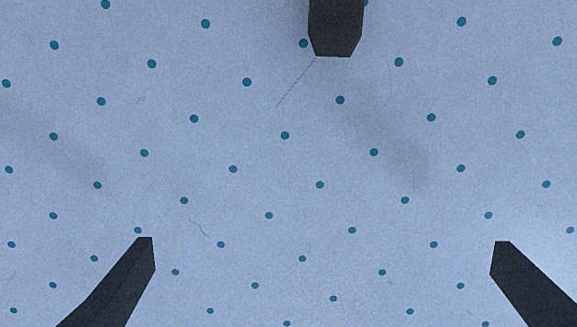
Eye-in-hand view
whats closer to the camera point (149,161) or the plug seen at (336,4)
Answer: the plug seen at (336,4)
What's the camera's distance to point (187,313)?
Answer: 16 cm
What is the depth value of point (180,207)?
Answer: 14 cm
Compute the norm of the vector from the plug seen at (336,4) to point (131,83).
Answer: 7 cm
